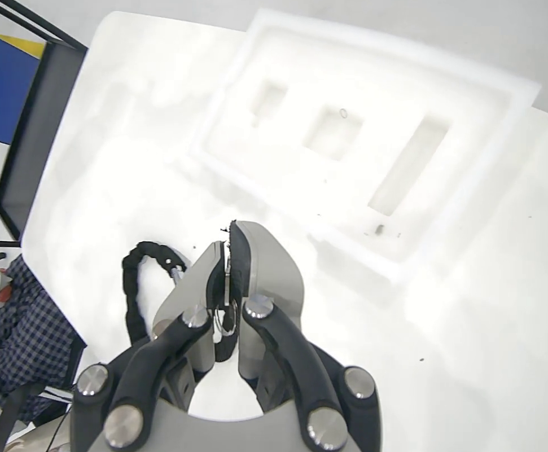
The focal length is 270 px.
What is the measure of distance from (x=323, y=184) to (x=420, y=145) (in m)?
0.097

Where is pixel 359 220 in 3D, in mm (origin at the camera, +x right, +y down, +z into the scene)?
(84, -5, 282)

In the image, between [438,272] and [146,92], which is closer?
[438,272]

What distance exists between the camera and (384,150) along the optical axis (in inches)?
11.19

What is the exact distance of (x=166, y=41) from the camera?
0.442 meters

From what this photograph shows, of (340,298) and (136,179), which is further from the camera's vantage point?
(136,179)

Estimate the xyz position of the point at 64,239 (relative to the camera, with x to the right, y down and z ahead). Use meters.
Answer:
(-0.439, 0.027, 0.505)

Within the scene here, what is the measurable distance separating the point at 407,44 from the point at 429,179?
13.3cm

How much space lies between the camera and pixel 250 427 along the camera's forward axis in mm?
57

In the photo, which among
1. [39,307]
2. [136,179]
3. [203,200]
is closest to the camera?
[203,200]

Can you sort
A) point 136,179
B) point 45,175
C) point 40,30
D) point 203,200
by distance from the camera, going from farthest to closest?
point 40,30
point 45,175
point 136,179
point 203,200

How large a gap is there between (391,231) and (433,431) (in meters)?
0.210

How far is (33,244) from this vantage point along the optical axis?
54.8 cm

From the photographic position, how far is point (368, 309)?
0.998 feet

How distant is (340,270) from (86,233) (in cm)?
47.3

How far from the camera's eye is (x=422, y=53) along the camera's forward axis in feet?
0.887

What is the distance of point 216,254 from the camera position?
11.0cm

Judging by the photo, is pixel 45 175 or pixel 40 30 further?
pixel 40 30

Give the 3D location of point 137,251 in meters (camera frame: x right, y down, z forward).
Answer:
(-0.216, 0.039, 0.401)

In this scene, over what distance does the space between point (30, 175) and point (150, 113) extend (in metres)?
0.896

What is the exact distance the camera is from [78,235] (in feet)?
1.604

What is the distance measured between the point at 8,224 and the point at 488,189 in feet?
4.850

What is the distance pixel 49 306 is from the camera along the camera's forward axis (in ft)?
2.089
